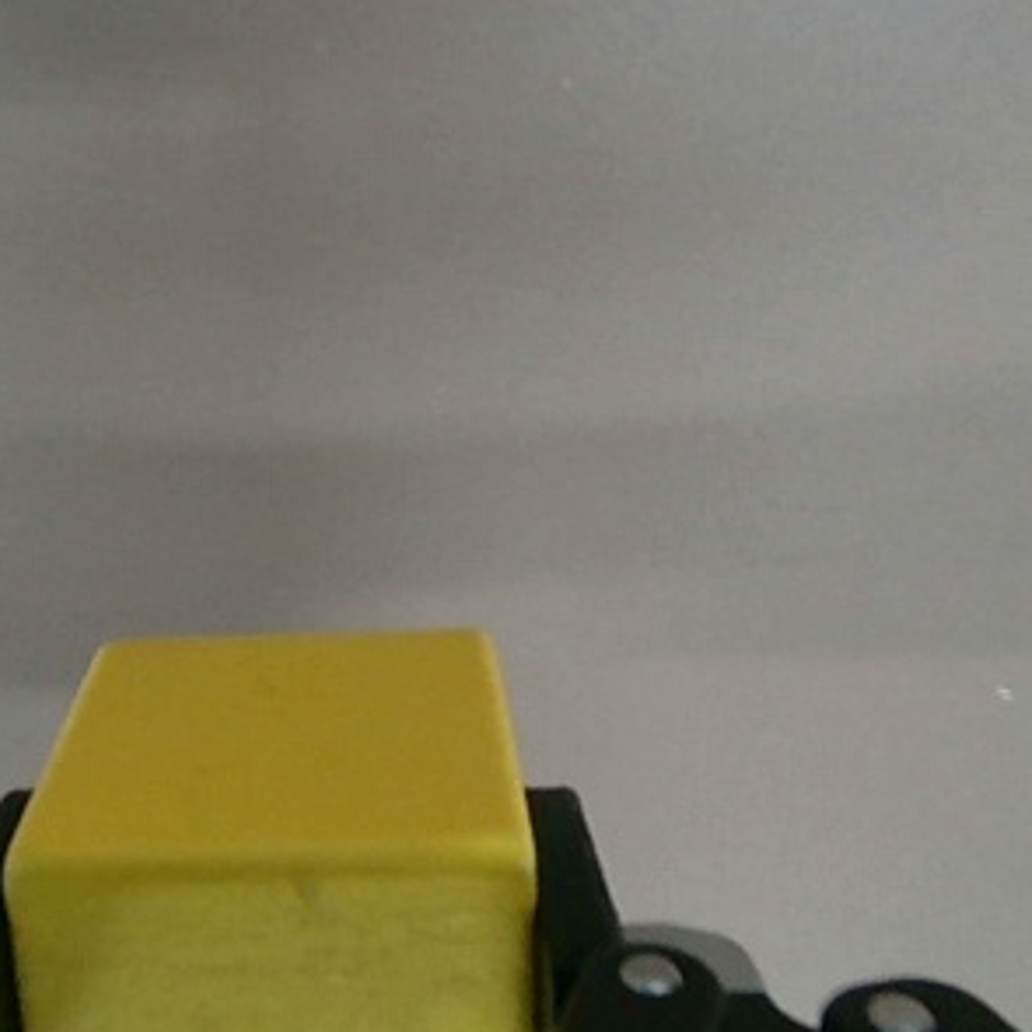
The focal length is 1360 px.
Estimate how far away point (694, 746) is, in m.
0.27
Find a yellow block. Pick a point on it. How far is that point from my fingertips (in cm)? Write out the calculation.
Where the fingertips would meet: at (290, 851), depth: about 16.4 cm
Yellow block: at (271, 862), depth: about 12.4 cm
Ahead = object depth - fingertip depth = 12.4 - 16.4 = -4.0 cm
Right of the fingertips: about 0.1 cm
Down from the fingertips: about -1.4 cm
Total distance = sqrt(ahead^2 + right^2 + down^2) = sqrt((-4.0)^2 + 0.1^2 + (-1.4)^2) = 4.2 cm
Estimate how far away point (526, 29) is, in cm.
22.2
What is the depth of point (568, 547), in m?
0.26
